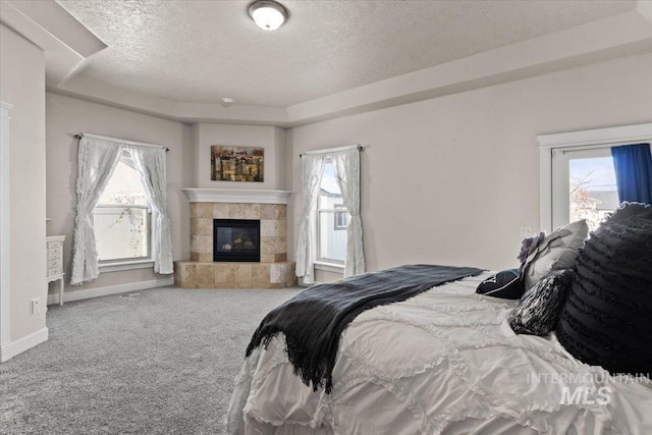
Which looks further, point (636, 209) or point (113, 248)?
point (113, 248)

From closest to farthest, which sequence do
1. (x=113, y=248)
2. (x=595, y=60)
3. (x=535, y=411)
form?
(x=535, y=411) → (x=595, y=60) → (x=113, y=248)

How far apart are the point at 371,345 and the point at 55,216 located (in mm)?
4982

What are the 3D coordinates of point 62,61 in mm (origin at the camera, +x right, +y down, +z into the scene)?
(-2706, -1602, 3736)

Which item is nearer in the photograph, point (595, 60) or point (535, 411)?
point (535, 411)

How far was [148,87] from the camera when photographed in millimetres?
4926

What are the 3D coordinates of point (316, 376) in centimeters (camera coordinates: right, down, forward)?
(-4, 63, 144)

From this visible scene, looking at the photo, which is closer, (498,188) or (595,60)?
(595,60)

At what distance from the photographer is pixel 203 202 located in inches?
235

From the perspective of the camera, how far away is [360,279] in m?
2.20

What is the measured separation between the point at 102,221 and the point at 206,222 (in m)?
1.46

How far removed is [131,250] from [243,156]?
90.0 inches

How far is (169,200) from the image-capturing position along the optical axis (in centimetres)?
596

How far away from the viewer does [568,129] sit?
361 centimetres

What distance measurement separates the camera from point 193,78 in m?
4.60

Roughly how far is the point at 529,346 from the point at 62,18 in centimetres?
405

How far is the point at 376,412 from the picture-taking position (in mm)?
1300

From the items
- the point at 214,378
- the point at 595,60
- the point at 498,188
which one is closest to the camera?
the point at 214,378

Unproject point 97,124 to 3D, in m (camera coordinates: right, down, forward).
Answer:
(-3.19, -1.29, 5.07)

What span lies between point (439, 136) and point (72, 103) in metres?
4.81

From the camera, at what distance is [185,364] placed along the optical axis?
9.05ft

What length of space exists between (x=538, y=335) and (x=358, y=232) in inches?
154

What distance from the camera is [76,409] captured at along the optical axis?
6.93 ft
